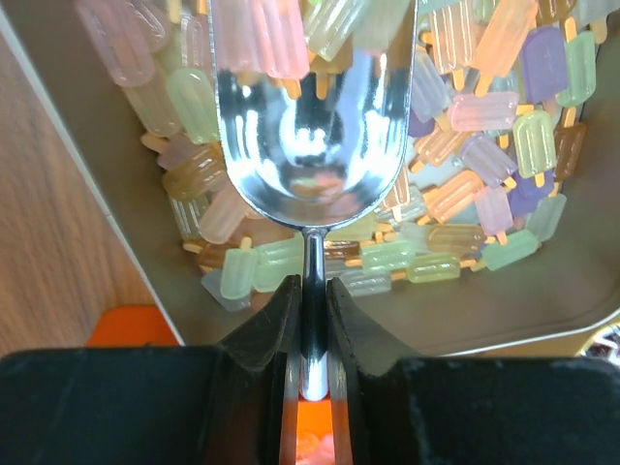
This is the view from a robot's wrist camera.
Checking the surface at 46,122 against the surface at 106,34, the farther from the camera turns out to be the surface at 46,122.
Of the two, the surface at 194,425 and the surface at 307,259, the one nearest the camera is the surface at 194,425.
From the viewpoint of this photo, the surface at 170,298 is 140 millimeters away.
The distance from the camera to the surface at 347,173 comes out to 124 millimeters.
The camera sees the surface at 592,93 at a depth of 155 millimeters.
